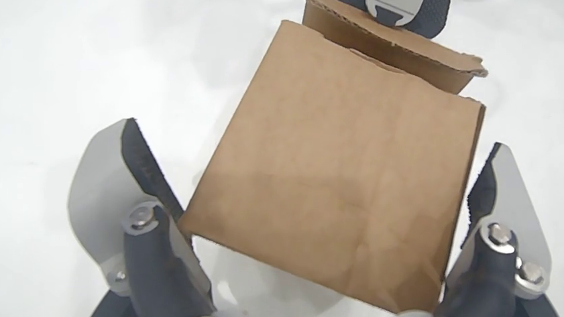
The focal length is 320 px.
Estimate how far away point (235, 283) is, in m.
0.155
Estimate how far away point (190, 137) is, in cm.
17.9
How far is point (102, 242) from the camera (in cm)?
7.7
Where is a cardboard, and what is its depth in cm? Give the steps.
Position in the image: (336, 174)
Edges: (238, 106), (463, 193)
Size in the image = sqrt((463 - 238)**2 + (193 - 106)**2) = 241 px
True size ~ 8.0 cm
Depth = focal length * true size / size in the image = 320 * 8.0 / 241 = 10.6 cm
